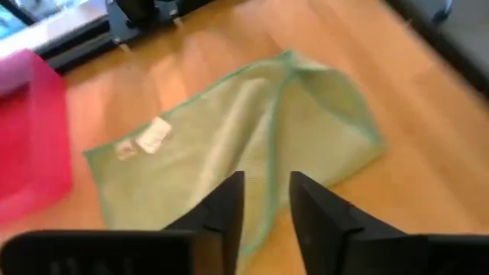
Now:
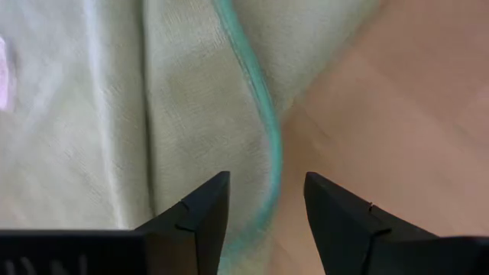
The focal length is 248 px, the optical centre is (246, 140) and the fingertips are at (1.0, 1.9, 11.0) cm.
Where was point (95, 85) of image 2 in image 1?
[206, 167]
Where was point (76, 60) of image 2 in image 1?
[200, 151]
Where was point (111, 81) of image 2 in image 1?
[214, 169]
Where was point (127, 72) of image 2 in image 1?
[223, 166]
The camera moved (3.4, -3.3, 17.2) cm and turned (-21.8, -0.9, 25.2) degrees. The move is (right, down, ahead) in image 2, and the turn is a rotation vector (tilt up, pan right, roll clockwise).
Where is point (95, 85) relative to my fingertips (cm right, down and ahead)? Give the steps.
Same point in image 1: (206, 167)
Lens distortion: small
Without the rotation = (206, 167) rotated by (21.8, 0.9, -25.2) degrees = (204, 88)
Disparity in x = 204 − 95 = 109 px
Pixels from centre = 204 − 246 = -42 px
Depth = (focal length × move right − pixels from centre × move ahead) / disparity = (248 × 3.4 − (-42) × 17.2) / 109 = (843.2 − (-722.4)) / 109 = 1565.6 / 109 = 14.4 cm
Right of the camera ≈ -9.0 cm
Down from the camera ≈ -3.2 cm
Offset = (right, down, depth) − fingertips = (-9.0, -3.2, 14.4) − (1.0, 1.9, 11.0) = (-10.0, -5.1, 3.4) cm
Is that point where the fingertips would close? no
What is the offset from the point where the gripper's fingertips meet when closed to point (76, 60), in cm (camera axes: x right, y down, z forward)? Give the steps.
Same point in image 1: (200, 151)
Lens distortion: small
Without the rotation = (200, 151) rotated by (21.8, 0.9, -25.2) degrees = (190, 76)
Disparity in x = 190 − 76 = 114 px
Pixels from centre = 190 − 246 = -56 px
Depth = (focal length × move right − pixels from centre × move ahead) / disparity = (248 × 3.4 − (-56) × 17.2) / 114 = (843.2 − (-963.2)) / 114 = 1806.4 / 114 = 15.8 cm
Right of the camera ≈ -11.0 cm
Down from the camera ≈ -5.2 cm
Offset = (right, down, depth) − fingertips = (-11.0, -5.2, 15.8) − (1.0, 1.9, 11.0) = (-12.0, -7.1, 4.8) cm
Is that point where the fingertips would close? no
